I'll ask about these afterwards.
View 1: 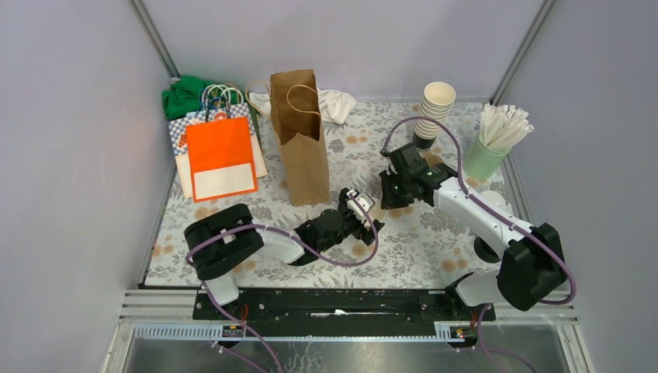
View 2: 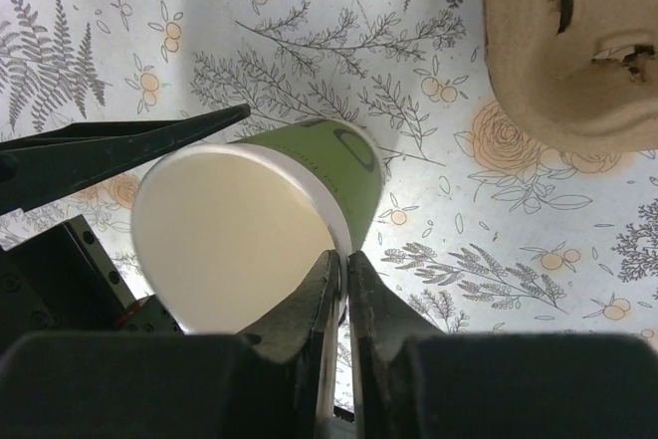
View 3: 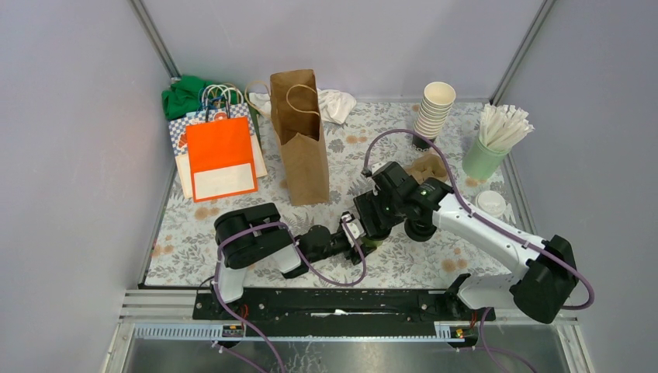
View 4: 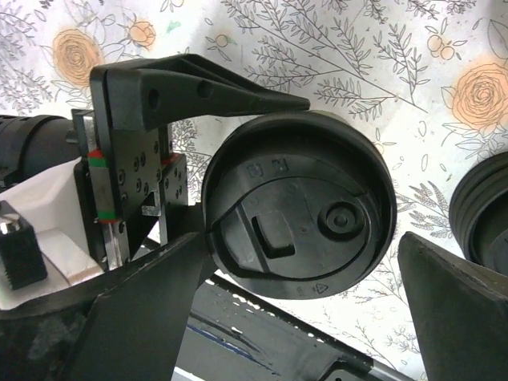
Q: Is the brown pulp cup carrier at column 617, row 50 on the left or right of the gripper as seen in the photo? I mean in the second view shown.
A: My answer: right.
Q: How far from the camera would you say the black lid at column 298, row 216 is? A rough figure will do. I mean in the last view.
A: It's 142 mm away.
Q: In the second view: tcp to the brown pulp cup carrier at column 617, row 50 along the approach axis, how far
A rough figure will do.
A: 79 mm.
